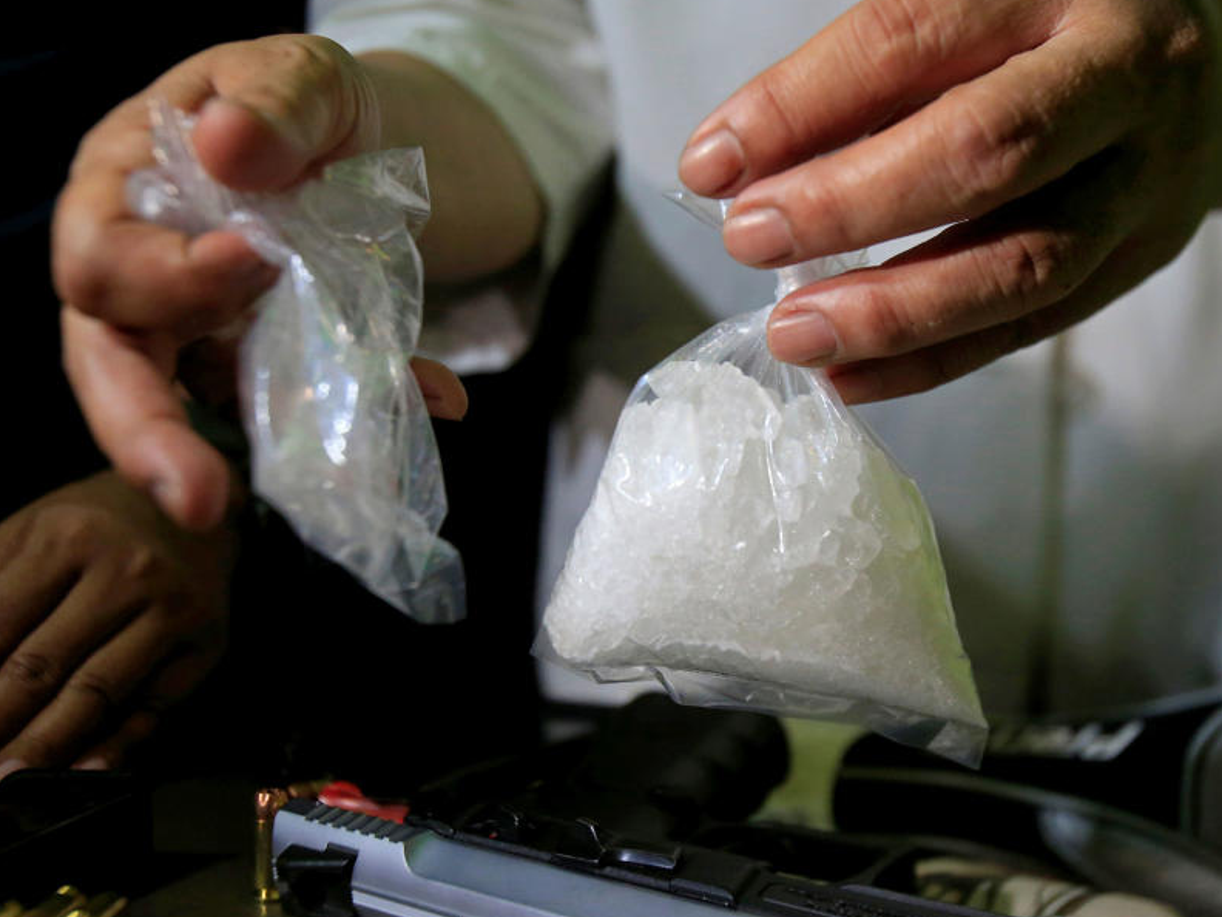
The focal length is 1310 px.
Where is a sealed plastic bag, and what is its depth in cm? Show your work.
Pixel: (761, 550)
Edge pixels: (636, 388), (969, 763)
Size in the image = √((969 - 636)² + (763 - 388)²) = 502 px
True size ≈ 9.5 cm
Distance from the camera = focal length × true size / size in the image = 1310 × 9.5 / 502 = 24.8 cm
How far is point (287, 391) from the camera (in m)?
0.201
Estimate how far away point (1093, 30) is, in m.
0.237
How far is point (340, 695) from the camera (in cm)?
31.4
